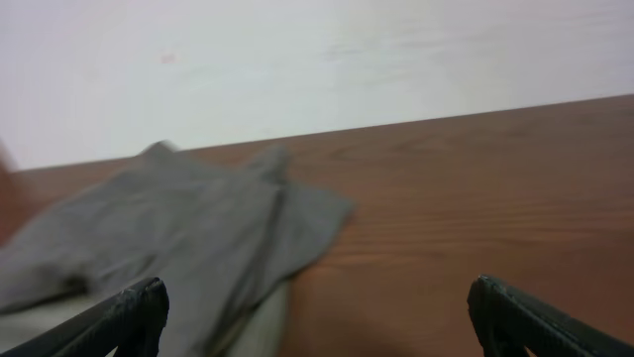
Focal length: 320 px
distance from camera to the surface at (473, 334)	256 millimeters
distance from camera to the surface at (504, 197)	400 millimeters
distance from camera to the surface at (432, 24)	542 millimeters
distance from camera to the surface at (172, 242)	259 millimeters
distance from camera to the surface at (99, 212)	311 millimeters
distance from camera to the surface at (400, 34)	546 millimeters
